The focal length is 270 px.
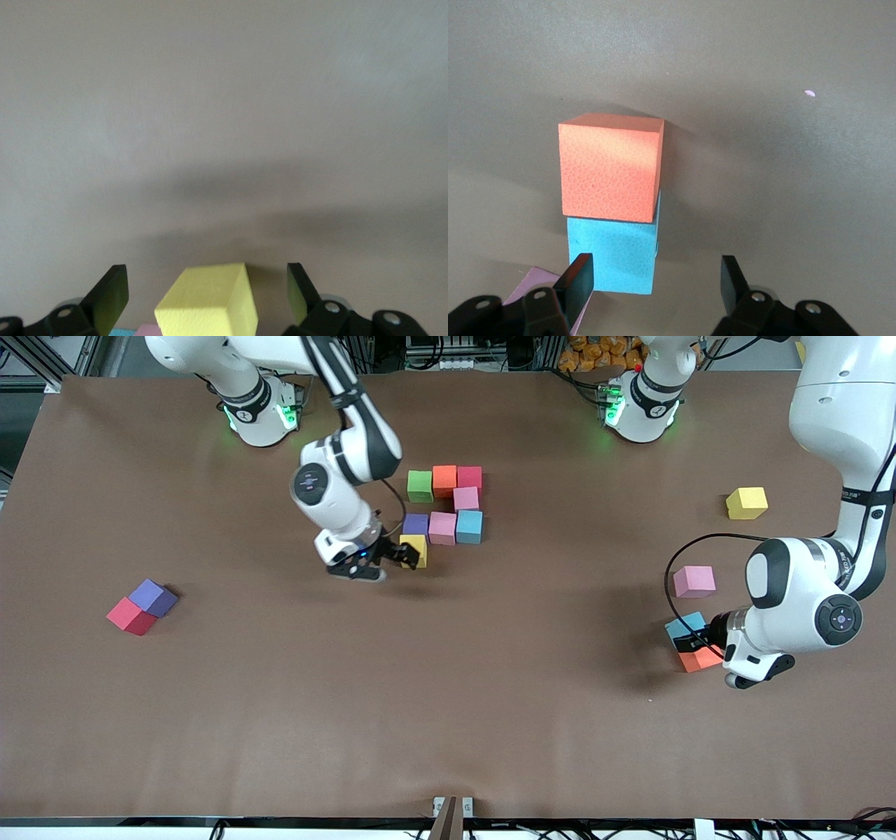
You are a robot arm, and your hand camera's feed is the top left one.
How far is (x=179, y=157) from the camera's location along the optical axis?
24.5 centimetres

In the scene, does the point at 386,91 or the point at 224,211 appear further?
the point at 224,211

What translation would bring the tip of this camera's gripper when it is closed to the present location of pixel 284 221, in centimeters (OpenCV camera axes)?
(6.0, -1.6, 6.4)

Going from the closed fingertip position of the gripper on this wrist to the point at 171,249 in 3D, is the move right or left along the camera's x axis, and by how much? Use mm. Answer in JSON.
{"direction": "left", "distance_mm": 42}

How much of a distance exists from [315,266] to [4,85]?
0.361 m

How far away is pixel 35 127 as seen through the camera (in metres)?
0.285

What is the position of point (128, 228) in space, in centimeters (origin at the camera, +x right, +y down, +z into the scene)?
(-9.8, 6.1, 27.4)

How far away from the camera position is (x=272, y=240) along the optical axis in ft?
0.767

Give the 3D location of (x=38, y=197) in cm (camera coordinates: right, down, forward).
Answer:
(-21.0, 3.2, 30.1)

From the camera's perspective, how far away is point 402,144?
194 millimetres

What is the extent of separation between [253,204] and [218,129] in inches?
2.79

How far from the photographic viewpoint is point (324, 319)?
97 millimetres

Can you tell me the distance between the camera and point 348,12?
0.189 meters

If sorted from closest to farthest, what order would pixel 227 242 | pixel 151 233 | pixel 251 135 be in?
pixel 251 135 → pixel 227 242 → pixel 151 233

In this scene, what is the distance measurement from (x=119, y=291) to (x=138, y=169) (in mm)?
139

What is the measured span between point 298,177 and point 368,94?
79mm

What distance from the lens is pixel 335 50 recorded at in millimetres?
196

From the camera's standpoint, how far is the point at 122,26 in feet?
0.781

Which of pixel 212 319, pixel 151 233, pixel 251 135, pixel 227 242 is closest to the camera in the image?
pixel 212 319

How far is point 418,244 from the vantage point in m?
0.202

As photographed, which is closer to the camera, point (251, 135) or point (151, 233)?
point (251, 135)

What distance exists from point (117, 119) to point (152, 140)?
0.136 ft

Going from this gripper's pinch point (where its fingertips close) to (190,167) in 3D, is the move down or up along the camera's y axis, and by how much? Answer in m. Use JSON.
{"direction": "up", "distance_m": 0.061}

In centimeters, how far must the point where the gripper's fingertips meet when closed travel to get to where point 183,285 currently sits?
7.1

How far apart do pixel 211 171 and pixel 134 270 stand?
0.139 m

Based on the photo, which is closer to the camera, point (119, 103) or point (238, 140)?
point (238, 140)

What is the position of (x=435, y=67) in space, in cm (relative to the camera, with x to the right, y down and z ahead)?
(14.1, -6.8, 18.1)
